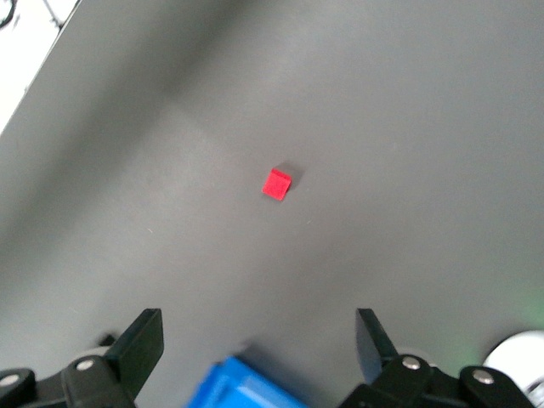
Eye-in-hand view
Verify: point (447, 133) has smaller depth from the camera than point (183, 337).
=> yes
Give the depth of point (225, 260) relative to the camera. Report lengths in metres.
=> 0.61 m
Can you tell how much farther the camera is from point (25, 207) than from point (424, 15), in metres?
=> 0.13 m
Farther one, point (294, 195) or point (503, 391)?
=> point (294, 195)
